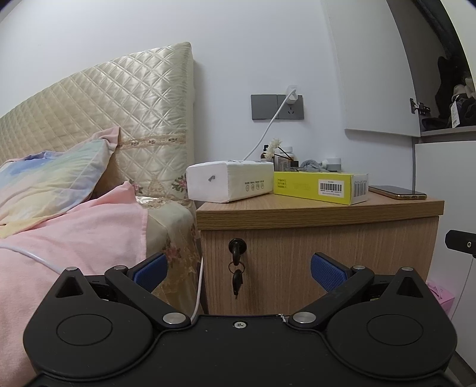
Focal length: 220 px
the white tissue pack span across: 57 mm
the white tissue pack or the black key farther away: the white tissue pack
point-to-point distance the white tissue pack at (215, 182)–the black key at (237, 281): 141 mm
camera depth of the wooden nightstand: 277 mm
the white tissue pack actual length: 151 mm
